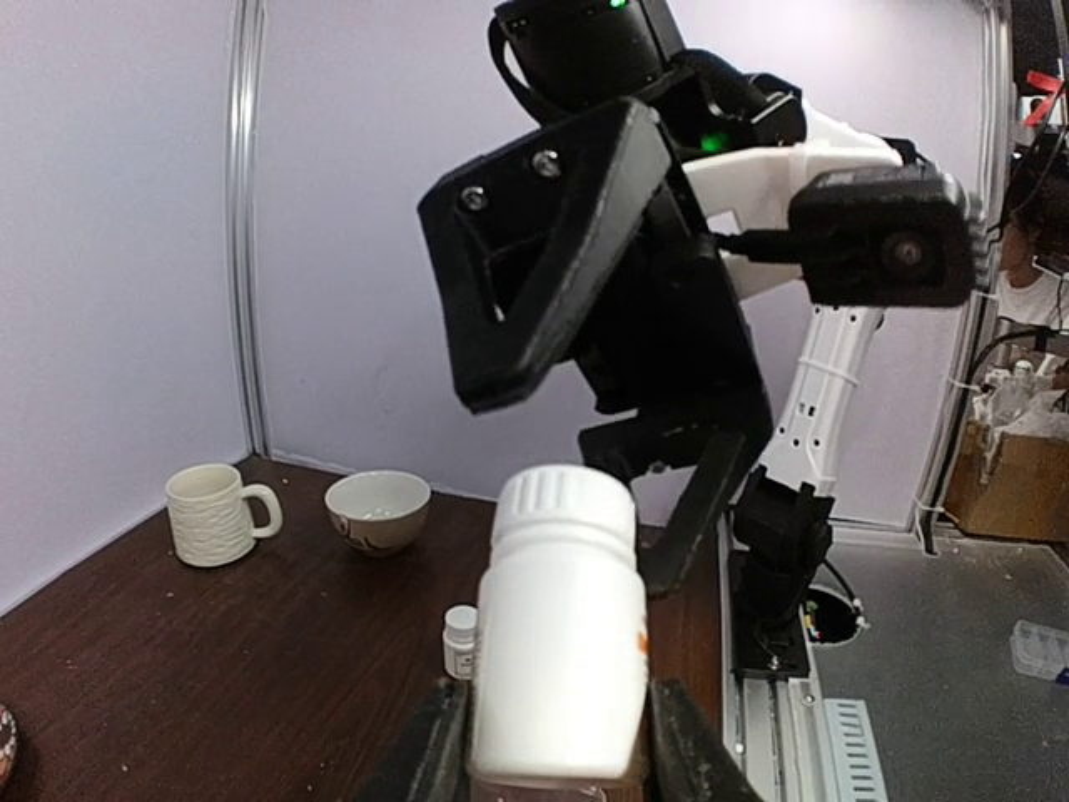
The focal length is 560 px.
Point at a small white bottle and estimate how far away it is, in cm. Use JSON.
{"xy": [562, 675], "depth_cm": 8.2}
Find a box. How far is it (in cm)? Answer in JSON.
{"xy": [1014, 497], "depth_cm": 59.2}
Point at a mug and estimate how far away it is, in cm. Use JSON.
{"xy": [212, 530], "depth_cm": 52.0}
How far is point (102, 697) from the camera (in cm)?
33.2
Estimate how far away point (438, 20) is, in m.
0.607
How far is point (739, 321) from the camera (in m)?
0.162
